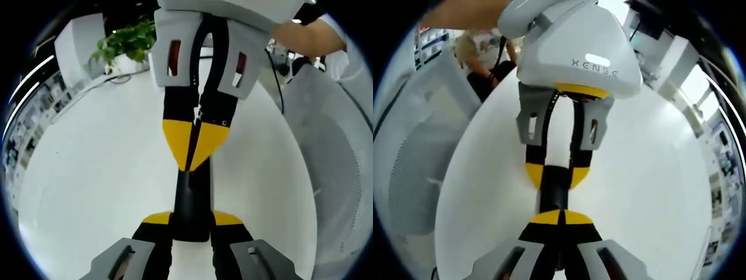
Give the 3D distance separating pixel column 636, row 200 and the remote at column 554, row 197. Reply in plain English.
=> Pixel column 636, row 200 and the remote at column 554, row 197 sit about 15.9 cm from each other.
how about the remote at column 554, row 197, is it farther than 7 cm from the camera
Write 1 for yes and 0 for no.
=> 1
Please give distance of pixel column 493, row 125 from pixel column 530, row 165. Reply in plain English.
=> Pixel column 493, row 125 and pixel column 530, row 165 sit about 13.1 cm from each other.
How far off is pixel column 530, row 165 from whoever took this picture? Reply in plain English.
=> Judging by eye, pixel column 530, row 165 is 13.8 cm from the camera.
